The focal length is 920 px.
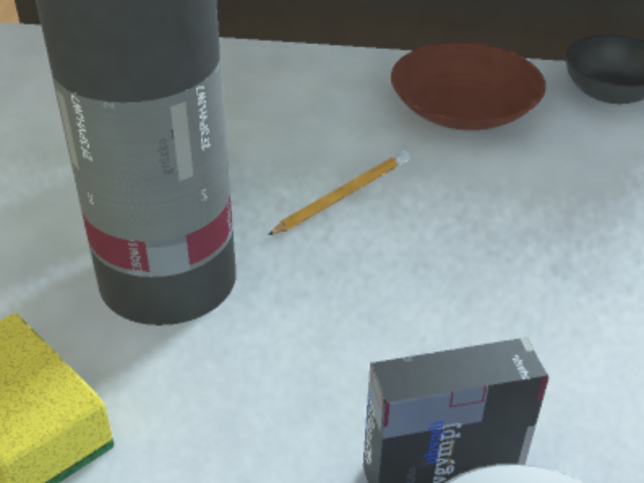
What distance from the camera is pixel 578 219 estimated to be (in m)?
0.637

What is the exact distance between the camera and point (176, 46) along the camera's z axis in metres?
0.447

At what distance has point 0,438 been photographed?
442mm

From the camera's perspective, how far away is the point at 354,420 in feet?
1.642

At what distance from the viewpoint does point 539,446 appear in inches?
19.23

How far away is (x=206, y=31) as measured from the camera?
461 millimetres

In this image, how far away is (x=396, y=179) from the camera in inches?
26.43

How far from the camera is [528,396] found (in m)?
0.424

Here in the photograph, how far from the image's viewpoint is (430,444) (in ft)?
1.416
